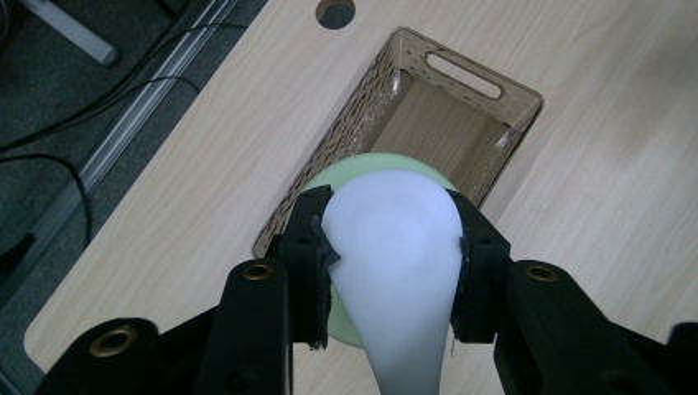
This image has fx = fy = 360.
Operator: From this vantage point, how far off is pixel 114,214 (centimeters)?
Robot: It's 43.8 centimeters away.
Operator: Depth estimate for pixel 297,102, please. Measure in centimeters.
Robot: It's roughly 42.9 centimeters from the lens.
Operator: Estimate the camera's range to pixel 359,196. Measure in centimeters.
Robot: About 9.0 centimeters.
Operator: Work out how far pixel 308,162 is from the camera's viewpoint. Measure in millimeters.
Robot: Close to 333 millimeters.
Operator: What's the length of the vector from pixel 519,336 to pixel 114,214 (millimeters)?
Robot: ~490 millimeters
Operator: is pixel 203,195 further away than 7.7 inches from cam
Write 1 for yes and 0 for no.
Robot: 1
